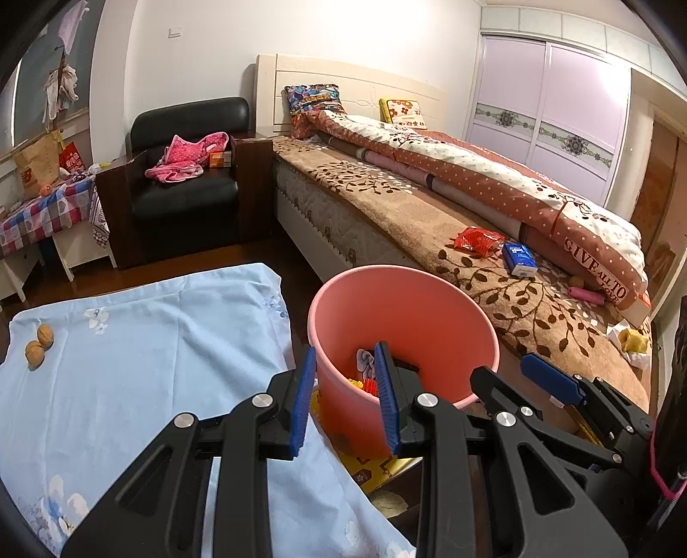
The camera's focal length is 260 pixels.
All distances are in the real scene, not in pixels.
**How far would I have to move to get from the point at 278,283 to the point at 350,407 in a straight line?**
about 20.8 cm

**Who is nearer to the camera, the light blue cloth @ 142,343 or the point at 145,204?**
the light blue cloth @ 142,343

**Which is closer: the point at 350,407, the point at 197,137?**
the point at 350,407

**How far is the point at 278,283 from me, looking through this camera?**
about 36.9 cm

